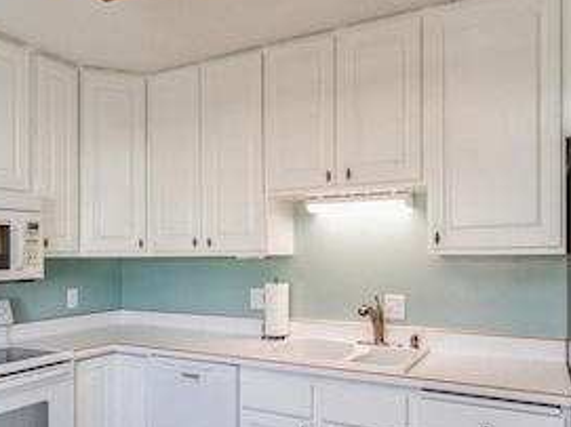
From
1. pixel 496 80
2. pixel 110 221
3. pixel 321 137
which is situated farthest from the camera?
pixel 110 221

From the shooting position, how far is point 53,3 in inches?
90.6

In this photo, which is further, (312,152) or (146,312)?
(146,312)

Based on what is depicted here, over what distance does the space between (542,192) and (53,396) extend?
2396 mm

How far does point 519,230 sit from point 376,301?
848 millimetres

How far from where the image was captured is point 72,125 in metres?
2.95

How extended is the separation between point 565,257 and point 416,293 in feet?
2.34

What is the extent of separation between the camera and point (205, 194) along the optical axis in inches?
113

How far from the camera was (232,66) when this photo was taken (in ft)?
9.15

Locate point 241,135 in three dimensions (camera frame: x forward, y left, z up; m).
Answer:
(2.75, 0.23, 0.42)

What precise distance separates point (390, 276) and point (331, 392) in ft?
2.45

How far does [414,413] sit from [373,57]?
1.61m

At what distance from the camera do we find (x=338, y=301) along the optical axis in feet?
8.89

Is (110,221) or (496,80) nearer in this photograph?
(496,80)

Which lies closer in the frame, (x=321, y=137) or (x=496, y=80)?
(x=496, y=80)

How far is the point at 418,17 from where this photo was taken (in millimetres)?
2271

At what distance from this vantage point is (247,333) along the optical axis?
9.83 ft

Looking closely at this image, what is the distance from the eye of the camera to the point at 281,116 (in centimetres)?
262

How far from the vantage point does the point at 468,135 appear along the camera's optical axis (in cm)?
213

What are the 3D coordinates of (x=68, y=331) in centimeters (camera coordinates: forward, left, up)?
(312, 135, -75)

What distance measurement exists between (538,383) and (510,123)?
1.06 m

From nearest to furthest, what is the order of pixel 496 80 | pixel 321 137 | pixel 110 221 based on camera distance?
pixel 496 80
pixel 321 137
pixel 110 221

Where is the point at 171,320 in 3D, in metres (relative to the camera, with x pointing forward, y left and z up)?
(3.31, 0.75, -0.73)
